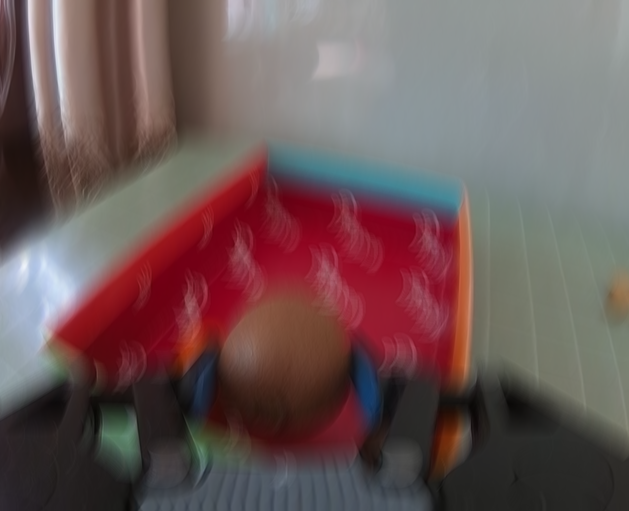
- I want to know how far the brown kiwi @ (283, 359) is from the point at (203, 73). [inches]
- 20.2 inches
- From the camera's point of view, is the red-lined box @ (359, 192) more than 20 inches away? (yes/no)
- no
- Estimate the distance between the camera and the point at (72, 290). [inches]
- 9.5 inches
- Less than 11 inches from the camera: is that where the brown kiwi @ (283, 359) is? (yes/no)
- yes
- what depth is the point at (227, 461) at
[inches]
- 2.4 inches
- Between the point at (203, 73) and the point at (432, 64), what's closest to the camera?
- the point at (432, 64)
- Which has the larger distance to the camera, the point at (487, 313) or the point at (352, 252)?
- the point at (352, 252)
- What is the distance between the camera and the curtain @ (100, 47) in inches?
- 16.4 inches
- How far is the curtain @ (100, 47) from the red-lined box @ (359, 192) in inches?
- 16.0 inches
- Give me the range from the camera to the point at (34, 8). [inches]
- 13.5 inches
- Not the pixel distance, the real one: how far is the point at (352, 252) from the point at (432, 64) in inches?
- 10.3 inches
